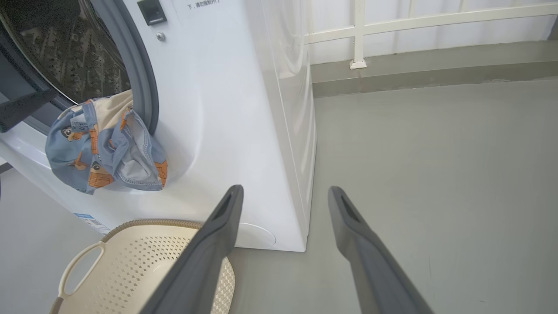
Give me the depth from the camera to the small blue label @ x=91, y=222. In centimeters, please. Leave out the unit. 51.1
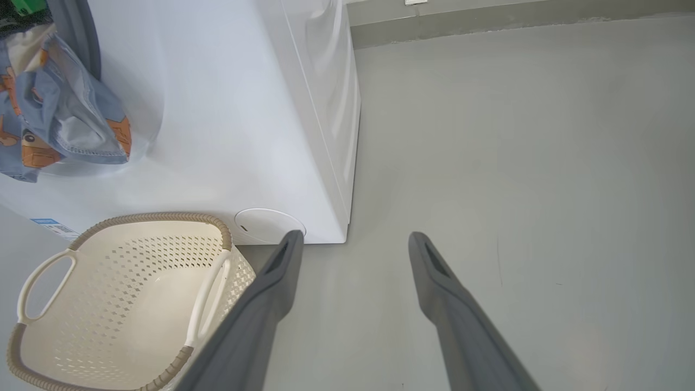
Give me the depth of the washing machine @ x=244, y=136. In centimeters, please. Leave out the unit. 25.5
